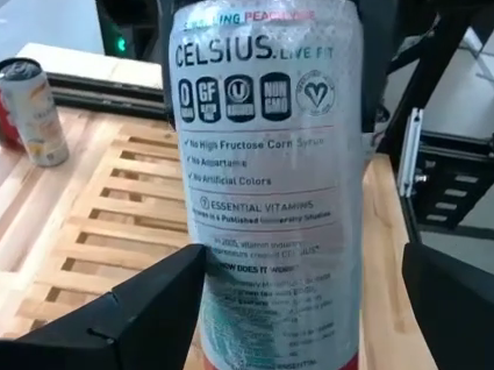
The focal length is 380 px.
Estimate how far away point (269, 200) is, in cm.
9.9
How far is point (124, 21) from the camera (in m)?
0.187
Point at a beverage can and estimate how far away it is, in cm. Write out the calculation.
Pixel: (27, 98)
Endpoints: (14, 58), (50, 165)
Apparent size = √((50 − 14)² + (165 − 58)²) = 113 px
Actual size ≈ 15.8 cm
Distance = focal length × actual size / apparent size = 380 × 15.8 / 113 = 53.1 cm
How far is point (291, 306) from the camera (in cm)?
10.6
